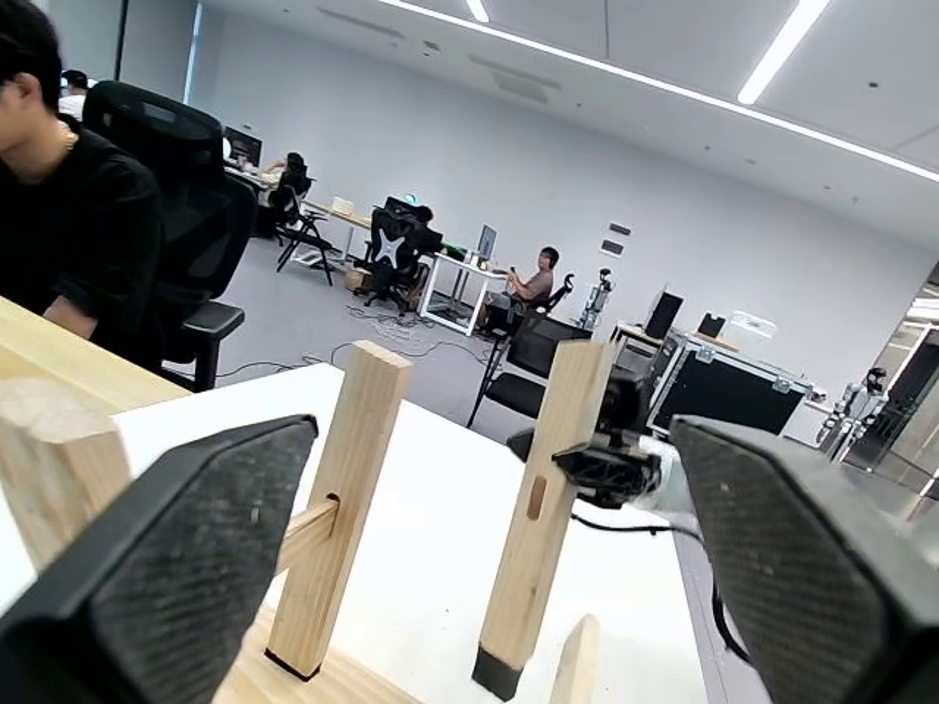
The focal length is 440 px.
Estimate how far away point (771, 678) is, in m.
0.064
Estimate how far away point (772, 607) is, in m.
0.063
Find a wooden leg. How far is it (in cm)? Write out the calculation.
Pixel: (581, 367)
Edges: (516, 511), (567, 525)
Span in the image = √((567 - 516)² + (525 - 511)²) = 53 px
True span ≈ 3.7 cm
Depth = focal length × true span / span in the image = 440 × 3.7 / 53 = 30.7 cm
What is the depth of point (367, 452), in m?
0.250
